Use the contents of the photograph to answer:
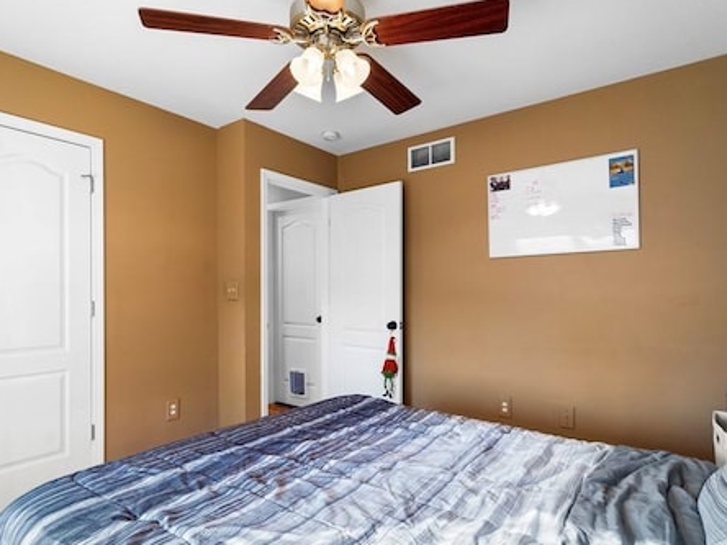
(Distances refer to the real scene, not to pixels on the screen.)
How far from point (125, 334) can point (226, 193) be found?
4.05 feet

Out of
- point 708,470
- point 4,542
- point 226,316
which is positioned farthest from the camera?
point 226,316

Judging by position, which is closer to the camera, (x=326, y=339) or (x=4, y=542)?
(x=4, y=542)

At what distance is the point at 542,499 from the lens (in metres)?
1.15

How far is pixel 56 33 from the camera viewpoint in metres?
2.15

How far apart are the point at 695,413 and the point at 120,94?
12.8 ft

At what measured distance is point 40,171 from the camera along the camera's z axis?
2.39 metres

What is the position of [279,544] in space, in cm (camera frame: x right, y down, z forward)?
(-19, 60, 91)

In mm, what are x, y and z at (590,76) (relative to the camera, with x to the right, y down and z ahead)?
(1307, -1128, 2664)

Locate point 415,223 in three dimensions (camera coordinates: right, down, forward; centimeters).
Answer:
(40, -38, 351)

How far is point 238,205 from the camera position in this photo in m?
3.16

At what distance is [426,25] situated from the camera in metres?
1.62

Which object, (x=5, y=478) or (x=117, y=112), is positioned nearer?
(x=5, y=478)

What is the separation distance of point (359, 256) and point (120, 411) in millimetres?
2025

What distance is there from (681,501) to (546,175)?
2.22 m

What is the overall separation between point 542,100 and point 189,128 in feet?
7.96

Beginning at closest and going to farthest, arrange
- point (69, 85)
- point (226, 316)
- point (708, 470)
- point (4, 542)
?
point (4, 542) < point (708, 470) < point (69, 85) < point (226, 316)

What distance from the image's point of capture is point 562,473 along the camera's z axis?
1328 millimetres

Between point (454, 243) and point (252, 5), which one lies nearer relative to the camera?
point (252, 5)

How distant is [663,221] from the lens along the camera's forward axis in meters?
2.58

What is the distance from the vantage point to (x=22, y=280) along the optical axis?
2.29 m

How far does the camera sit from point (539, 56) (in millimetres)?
2436

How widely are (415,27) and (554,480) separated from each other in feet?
5.20
